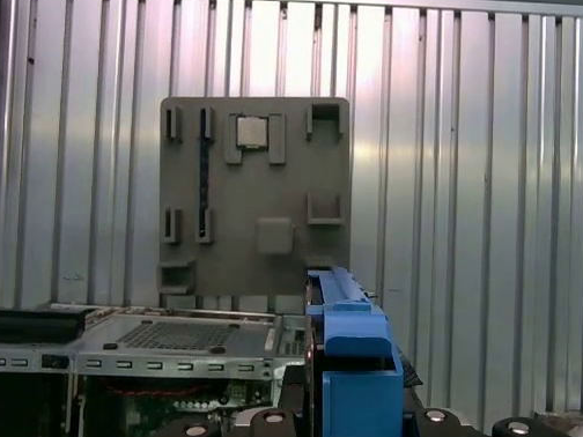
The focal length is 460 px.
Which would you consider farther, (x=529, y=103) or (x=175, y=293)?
(x=529, y=103)

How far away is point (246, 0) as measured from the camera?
517 mm

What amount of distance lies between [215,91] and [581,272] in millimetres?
463

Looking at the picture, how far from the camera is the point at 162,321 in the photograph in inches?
17.38

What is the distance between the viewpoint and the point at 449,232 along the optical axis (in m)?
0.511

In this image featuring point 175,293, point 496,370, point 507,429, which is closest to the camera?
point 507,429

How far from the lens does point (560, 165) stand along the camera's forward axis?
0.507m

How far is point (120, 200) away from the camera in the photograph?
518 millimetres

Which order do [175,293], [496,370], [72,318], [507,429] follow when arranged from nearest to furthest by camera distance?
1. [507,429]
2. [72,318]
3. [175,293]
4. [496,370]

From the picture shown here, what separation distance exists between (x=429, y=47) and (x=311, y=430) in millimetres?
484

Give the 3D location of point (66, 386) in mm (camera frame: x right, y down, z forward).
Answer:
(-235, 176, 493)

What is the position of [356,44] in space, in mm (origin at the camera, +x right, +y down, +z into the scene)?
(74, -198, 513)

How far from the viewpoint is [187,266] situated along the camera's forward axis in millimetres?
483

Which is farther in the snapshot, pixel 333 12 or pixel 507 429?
pixel 333 12

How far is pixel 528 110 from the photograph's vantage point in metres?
0.508

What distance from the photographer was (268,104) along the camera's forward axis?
19.92 inches

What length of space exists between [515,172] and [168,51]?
1.365ft

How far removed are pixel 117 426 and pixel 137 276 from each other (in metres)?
0.156

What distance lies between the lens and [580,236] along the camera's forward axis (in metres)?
0.506

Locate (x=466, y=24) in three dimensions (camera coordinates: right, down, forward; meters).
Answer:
(0.202, -0.223, 0.511)

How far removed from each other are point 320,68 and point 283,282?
0.243 metres

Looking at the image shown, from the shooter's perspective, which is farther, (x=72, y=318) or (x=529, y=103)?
(x=529, y=103)

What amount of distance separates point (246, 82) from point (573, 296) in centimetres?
44.3
